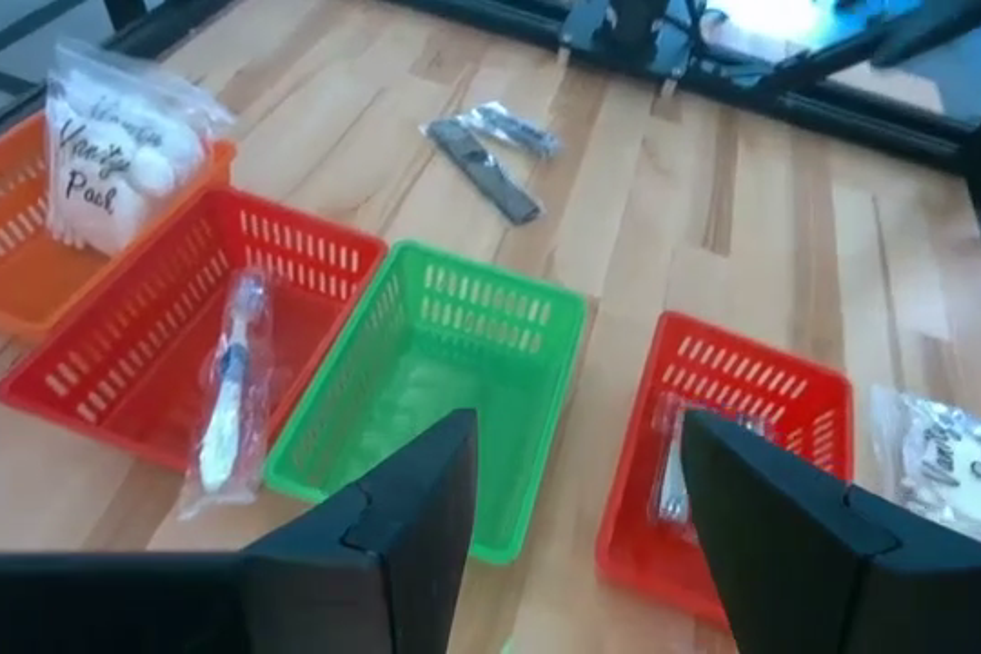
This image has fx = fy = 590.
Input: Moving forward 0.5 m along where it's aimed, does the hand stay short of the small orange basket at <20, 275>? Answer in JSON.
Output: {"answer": false}
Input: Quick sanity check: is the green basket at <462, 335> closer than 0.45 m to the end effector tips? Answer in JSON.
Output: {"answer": true}
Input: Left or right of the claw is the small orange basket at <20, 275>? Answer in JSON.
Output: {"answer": "left"}
